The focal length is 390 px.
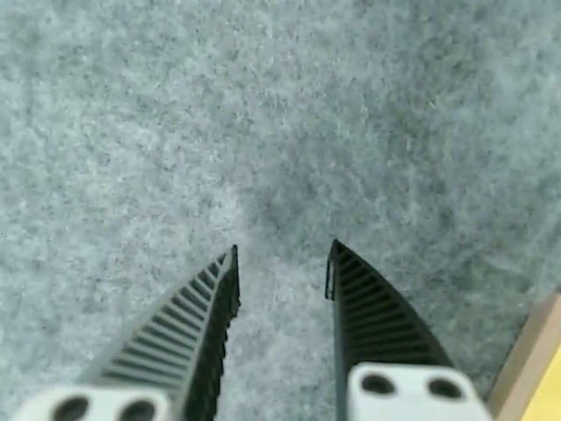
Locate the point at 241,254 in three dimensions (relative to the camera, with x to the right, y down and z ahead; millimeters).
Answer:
(-14, 16, 148)

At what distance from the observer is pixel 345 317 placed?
0.094 m

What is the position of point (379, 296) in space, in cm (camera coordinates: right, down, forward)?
(2.5, 2.1, 10.0)

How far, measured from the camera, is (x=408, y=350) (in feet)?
0.269

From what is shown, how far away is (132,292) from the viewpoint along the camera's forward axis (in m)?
0.150

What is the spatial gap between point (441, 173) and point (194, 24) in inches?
3.96

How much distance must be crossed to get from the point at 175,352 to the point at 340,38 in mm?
110

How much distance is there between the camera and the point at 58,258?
145mm

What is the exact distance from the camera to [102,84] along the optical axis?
0.131m

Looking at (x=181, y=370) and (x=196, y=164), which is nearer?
(x=181, y=370)

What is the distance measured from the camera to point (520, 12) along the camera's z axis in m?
0.137

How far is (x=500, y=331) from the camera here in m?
0.163

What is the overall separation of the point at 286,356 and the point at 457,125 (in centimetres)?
10.9

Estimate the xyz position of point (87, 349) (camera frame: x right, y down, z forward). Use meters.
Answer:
(-0.074, 0.053, 0.153)

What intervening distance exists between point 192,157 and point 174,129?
0.011 meters

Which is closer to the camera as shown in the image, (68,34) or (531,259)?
(68,34)

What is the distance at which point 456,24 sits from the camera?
5.38 inches

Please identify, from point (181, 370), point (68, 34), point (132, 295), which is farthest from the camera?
point (132, 295)

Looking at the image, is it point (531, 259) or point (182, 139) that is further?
point (531, 259)

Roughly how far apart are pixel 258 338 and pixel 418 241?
0.238 ft

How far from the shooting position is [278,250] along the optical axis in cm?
14.9

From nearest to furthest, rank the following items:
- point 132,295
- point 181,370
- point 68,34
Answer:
1. point 181,370
2. point 68,34
3. point 132,295
